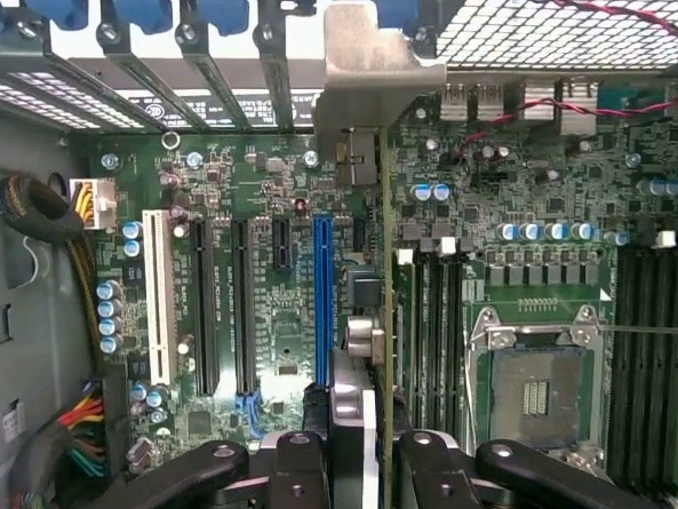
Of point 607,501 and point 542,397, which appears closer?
point 607,501

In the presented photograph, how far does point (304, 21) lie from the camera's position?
0.120 meters

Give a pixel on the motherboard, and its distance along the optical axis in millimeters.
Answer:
[261,316], 233 millimeters

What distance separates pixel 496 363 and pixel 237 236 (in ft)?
0.500

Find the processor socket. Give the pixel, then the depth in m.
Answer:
(528, 376), 0.244 m

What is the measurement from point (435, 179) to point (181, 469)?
0.185m

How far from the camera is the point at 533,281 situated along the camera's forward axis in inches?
9.32

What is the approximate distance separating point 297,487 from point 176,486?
2.4 centimetres

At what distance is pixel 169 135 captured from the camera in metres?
0.223

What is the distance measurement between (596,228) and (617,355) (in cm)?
7.0

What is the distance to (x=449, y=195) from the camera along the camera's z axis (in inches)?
9.26

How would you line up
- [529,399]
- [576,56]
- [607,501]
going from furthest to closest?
1. [529,399]
2. [576,56]
3. [607,501]

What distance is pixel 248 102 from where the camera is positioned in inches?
6.84

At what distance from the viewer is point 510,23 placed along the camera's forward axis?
149 mm

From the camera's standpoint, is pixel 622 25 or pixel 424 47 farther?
pixel 622 25

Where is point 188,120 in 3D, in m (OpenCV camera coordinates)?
(-0.068, -0.060, 0.202)

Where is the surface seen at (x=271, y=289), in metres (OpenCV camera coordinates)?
(-0.035, 0.018, 0.232)

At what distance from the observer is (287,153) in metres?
0.228

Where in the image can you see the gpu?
[382, 325]

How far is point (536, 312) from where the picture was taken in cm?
24.4
